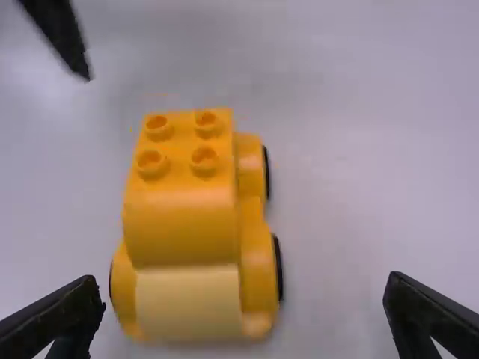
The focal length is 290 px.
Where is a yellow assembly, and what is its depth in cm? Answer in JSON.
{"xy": [197, 271], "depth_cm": 9.2}
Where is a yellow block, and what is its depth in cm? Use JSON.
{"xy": [183, 303], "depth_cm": 9.0}
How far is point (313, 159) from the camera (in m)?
0.17
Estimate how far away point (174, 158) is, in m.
0.10
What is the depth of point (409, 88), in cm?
19.9
